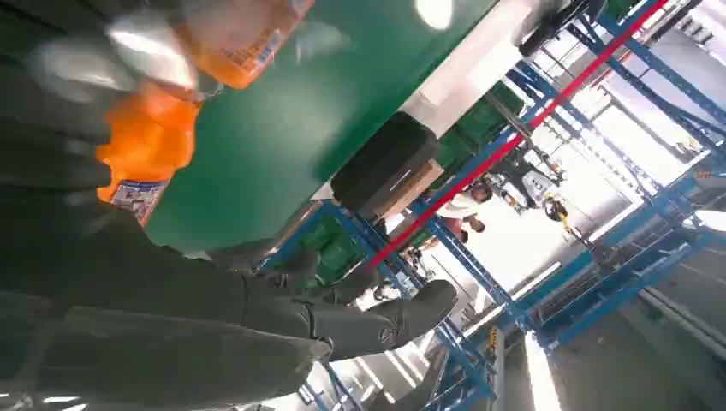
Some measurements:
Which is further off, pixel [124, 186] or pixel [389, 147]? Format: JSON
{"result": "pixel [389, 147]"}
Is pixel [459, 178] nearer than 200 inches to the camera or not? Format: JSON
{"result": true}
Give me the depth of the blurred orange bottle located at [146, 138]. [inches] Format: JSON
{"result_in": 12.2}
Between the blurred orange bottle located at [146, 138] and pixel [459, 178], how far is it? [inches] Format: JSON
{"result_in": 97.0}
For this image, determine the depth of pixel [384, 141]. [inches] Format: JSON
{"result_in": 33.7}
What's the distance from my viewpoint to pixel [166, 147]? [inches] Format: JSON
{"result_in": 12.8}
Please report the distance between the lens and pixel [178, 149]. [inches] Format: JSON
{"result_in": 13.2}
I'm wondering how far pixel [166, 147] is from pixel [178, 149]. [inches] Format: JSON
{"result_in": 0.4}
